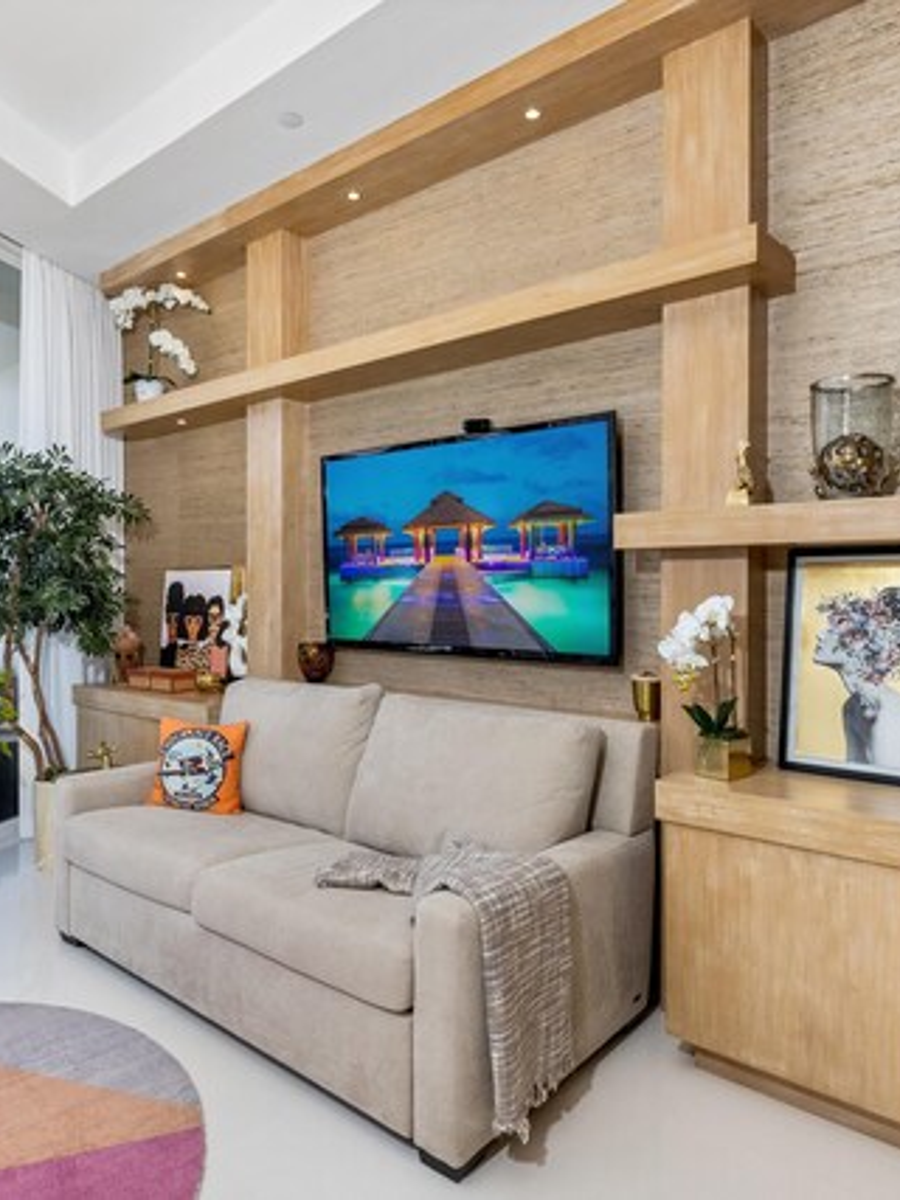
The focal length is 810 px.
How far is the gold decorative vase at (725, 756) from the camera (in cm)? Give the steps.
Edge pixels: (695, 759), (754, 759)
Physical size ≈ 16.0 cm
Apparent size = 754 − 695 = 59 px
Distance = focal length × physical size ÷ apparent size = 810 × 16.0 ÷ 59 = 219.7 cm
